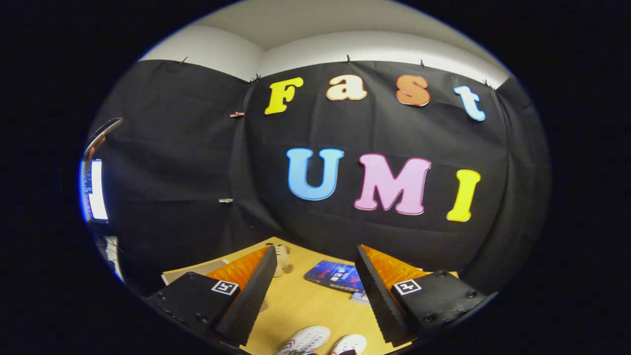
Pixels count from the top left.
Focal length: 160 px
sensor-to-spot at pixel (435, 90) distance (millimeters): 592
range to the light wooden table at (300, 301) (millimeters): 446
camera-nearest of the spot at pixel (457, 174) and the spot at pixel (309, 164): spot at pixel (457, 174)
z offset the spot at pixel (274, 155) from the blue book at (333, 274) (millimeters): 451
